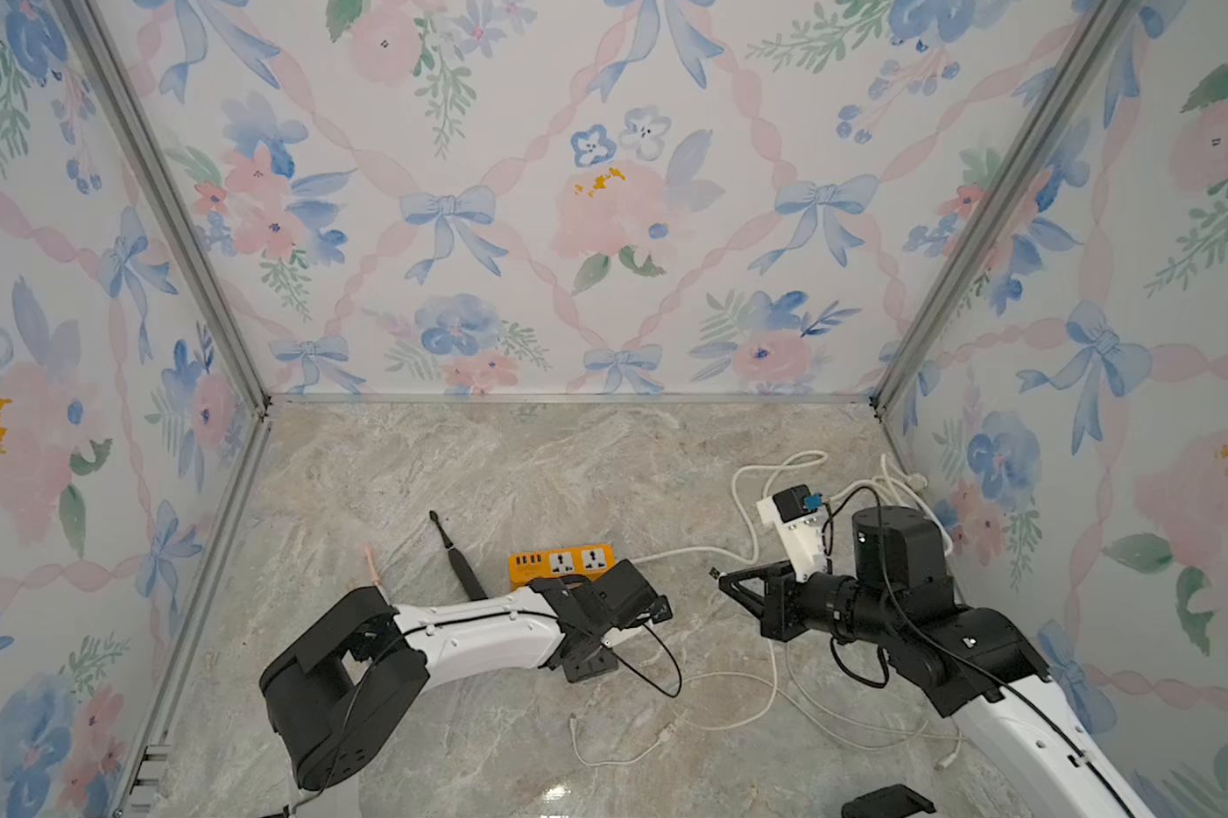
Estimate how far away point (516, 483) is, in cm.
111.2
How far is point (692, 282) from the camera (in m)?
1.075
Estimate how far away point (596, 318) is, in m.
1.128
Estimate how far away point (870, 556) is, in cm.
57.4
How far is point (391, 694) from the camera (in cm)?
45.6
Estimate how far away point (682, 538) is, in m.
1.044
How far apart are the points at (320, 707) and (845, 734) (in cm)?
69.4
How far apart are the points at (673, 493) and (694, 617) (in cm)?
22.6
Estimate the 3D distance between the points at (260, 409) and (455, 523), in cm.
48.5
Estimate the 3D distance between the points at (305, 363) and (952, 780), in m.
1.180
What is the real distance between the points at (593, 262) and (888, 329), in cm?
54.4
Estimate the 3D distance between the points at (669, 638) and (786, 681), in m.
0.165
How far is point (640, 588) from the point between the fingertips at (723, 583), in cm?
10.3
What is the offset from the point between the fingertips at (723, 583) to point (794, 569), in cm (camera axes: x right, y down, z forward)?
4.4, -3.0, -9.1
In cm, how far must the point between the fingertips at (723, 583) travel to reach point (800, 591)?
10.6
